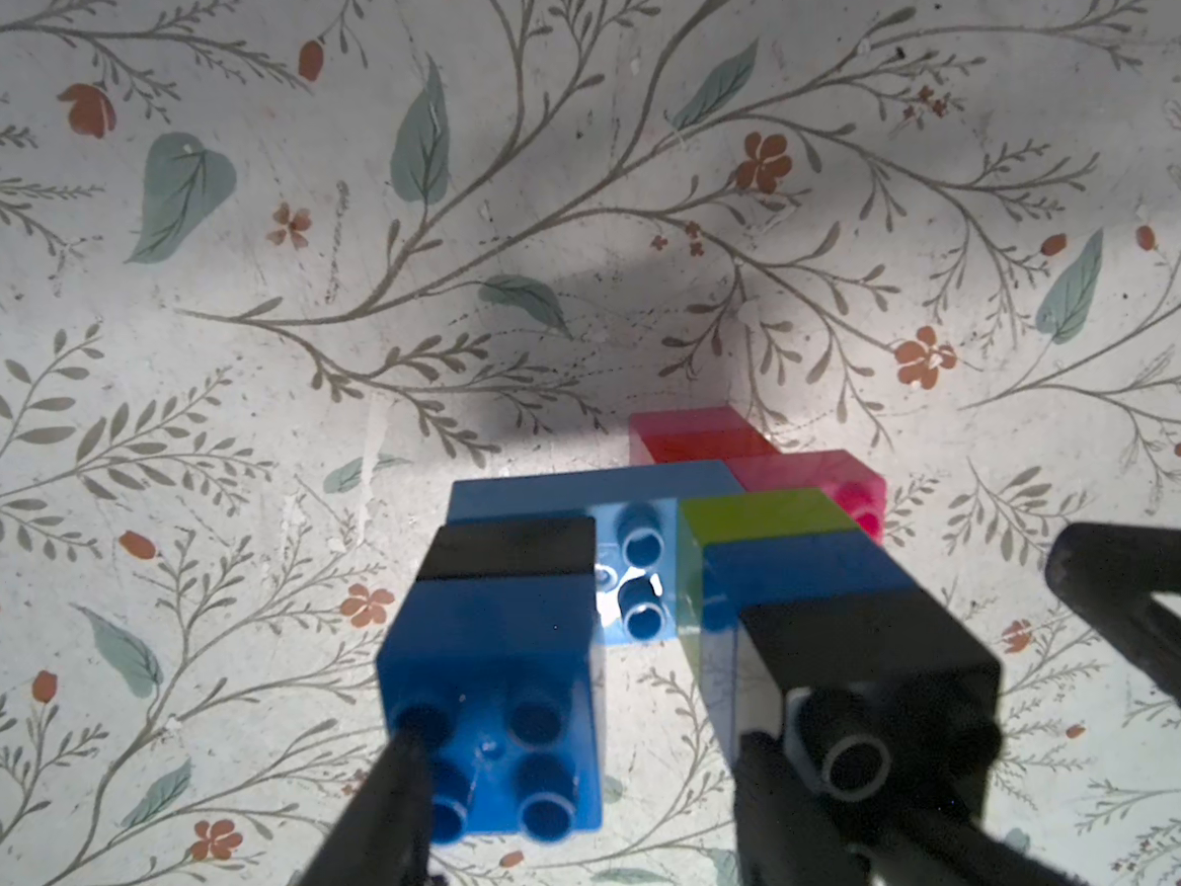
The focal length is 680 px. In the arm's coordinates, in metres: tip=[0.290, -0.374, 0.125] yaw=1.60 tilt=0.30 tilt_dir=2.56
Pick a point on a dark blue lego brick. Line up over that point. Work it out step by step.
Dark blue lego brick: pixel (634, 497)
Spot straight below the gripper: (598, 738)
Gap right in the picture ≈ 0.015 m
Gap up in the picture ≈ 0.017 m
Picture right, in the arm's axes = (cos(yaw), sin(yaw)) = (cos(1.60), sin(1.60)) = (-0.029, 1.000)
Picture up, in the arm's axes = (-sin(yaw), cos(yaw)) = (-1.000, -0.029)
Move = gap right × picture right + gap up × picture up = 0.015 × (-0.029, 1.000) + 0.017 × (-1.000, -0.029) = (-0.017, 0.015) m
New position = tip + move = (0.290, -0.374) + (-0.017, 0.015) = (0.273, -0.359) m
Length of the move = √((-0.017)² + 0.015²) = 0.023 m
Lined up already (within 0.02 m)? 0.023 ≥ 0.02, so no
